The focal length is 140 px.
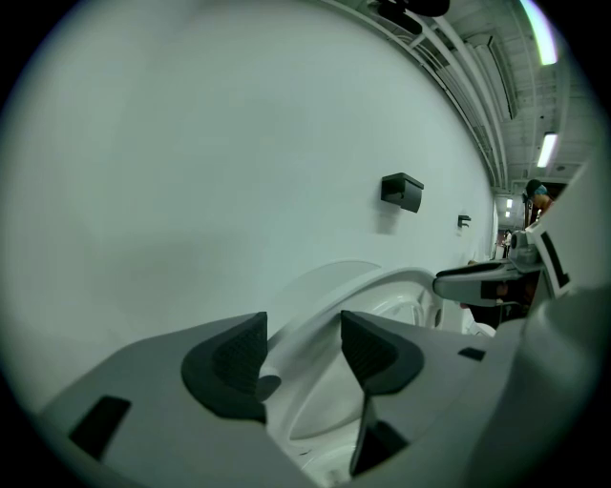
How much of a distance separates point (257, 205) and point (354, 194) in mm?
354

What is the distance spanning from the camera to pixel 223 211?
0.38m

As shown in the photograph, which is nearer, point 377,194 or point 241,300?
point 241,300

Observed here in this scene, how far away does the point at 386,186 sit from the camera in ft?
1.74

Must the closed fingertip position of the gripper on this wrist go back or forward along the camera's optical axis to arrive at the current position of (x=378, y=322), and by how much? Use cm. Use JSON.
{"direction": "back", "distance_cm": 4.3}

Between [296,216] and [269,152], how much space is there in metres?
0.22

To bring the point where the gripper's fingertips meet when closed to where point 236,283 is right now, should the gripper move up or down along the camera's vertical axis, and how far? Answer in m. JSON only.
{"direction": "down", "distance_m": 0.078}

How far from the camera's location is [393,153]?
1.822 feet

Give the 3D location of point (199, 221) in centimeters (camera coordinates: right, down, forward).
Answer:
(-31.0, -6.1, 36.3)

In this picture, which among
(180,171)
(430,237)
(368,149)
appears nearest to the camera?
(180,171)

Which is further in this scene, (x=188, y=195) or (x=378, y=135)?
(x=378, y=135)

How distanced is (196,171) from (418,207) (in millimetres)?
833

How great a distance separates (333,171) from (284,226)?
0.870 feet

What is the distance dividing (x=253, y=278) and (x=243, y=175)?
321mm

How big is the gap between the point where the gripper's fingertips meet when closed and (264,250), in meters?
0.36

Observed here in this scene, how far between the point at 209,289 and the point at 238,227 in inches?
8.67

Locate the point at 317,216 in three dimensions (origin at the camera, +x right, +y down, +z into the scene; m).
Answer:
(0.043, -0.086, 0.479)

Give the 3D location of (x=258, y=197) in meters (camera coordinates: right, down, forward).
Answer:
(-0.140, -0.134, 0.411)

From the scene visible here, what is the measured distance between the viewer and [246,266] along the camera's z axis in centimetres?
42.6

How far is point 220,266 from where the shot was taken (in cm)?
39.9

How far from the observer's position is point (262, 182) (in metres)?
0.41

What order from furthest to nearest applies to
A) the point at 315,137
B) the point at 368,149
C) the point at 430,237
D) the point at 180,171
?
the point at 430,237 > the point at 368,149 > the point at 315,137 > the point at 180,171

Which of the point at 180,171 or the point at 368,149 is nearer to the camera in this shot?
the point at 180,171

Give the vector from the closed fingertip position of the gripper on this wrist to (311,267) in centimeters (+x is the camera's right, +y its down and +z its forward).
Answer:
(1.7, 3.5, 38.8)

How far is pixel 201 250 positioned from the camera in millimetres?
376

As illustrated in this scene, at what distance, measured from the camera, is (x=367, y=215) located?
546mm

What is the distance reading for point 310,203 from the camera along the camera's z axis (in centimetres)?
46.5
